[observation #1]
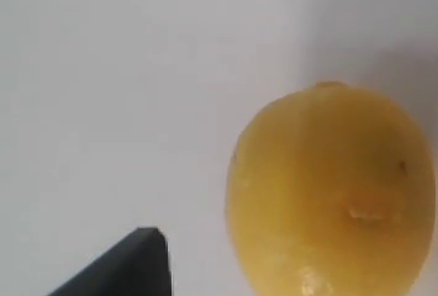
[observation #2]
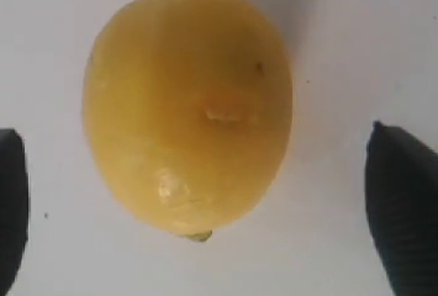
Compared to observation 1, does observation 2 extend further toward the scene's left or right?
Right.
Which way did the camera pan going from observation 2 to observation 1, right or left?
Left.
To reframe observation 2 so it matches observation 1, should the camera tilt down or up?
Up.
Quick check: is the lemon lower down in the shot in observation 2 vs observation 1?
No.
